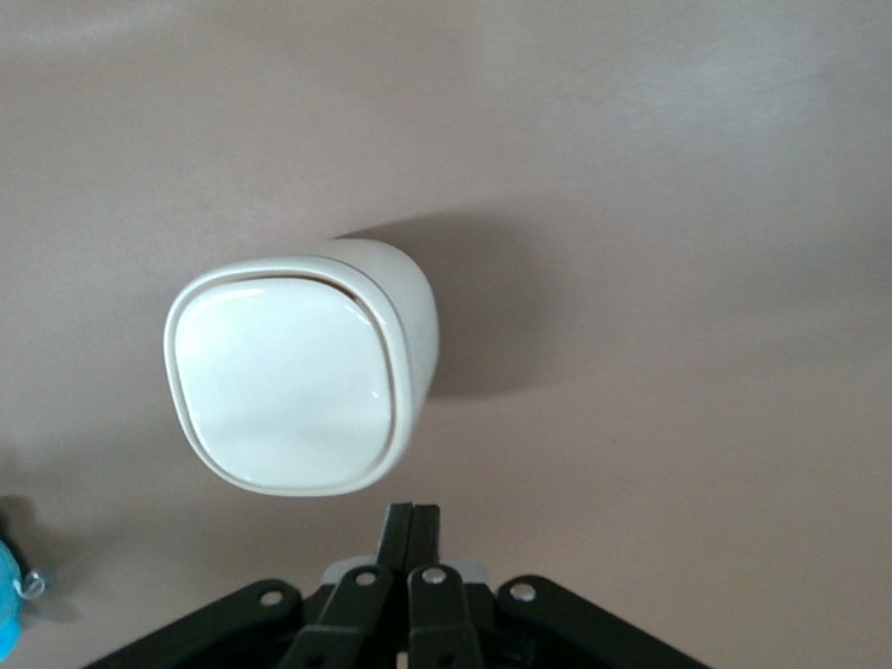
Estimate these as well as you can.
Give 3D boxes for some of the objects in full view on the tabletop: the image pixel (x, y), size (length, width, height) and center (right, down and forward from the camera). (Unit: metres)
1. white plastic container: [311, 374], [0.129, 0.126, 0.140], [-0.072, 0.008, 0.341] m

